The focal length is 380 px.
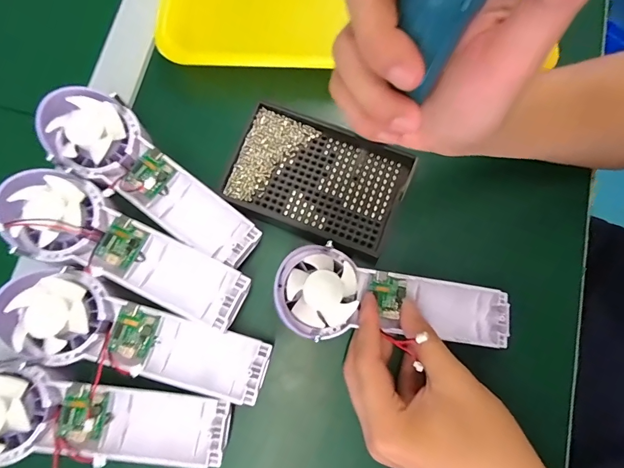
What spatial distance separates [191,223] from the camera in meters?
0.286

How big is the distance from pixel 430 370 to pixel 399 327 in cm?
3.8

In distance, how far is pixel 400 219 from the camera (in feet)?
1.197

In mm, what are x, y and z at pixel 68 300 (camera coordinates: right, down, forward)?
(-160, 43, 246)

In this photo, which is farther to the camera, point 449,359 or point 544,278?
point 544,278

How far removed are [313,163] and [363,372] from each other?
0.163 m

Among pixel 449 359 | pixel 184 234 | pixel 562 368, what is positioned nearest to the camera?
pixel 449 359

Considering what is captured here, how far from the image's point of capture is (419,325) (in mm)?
258

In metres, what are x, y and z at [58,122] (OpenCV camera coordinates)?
(-0.181, -0.079, 0.267)

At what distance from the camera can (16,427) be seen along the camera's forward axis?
236 mm

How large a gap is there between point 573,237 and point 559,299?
5.4 cm

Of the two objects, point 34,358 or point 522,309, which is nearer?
point 34,358

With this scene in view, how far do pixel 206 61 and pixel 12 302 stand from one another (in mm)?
222

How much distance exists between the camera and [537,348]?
32.3cm

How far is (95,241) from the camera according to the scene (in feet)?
0.895

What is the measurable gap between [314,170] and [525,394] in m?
0.255

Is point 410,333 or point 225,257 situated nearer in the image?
point 410,333

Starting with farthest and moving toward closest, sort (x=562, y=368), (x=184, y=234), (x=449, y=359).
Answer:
(x=562, y=368)
(x=184, y=234)
(x=449, y=359)

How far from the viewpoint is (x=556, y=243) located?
32.7 centimetres

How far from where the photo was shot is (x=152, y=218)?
0.275 meters

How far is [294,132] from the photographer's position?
0.306 meters

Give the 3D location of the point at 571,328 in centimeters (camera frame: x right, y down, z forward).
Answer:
(21.9, 8.0, 31.8)

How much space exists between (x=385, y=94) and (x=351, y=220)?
0.456 ft
